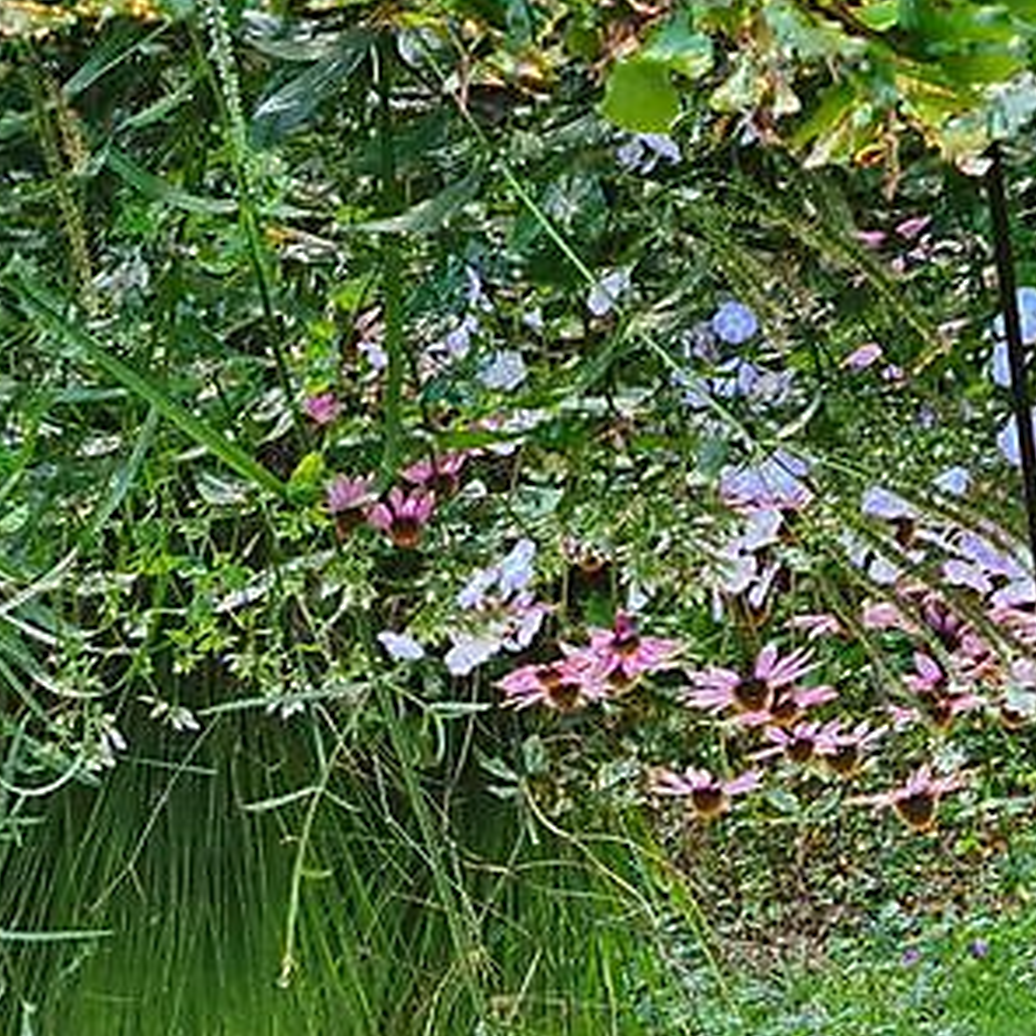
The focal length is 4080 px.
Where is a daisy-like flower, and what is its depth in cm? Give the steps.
Pixel: (747, 684)
Opposite edges: (687, 701), (810, 663)
Size in pixels = √((810 − 687)² + (701 − 663)²) = 129 px
Actual size ≈ 9.5 cm
Distance from the camera = focal length × actual size / size in pixels = 4080 × 9.5 / 129 = 300.5 cm
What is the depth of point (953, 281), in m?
2.48
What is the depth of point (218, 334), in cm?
238.9
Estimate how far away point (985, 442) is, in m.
2.45
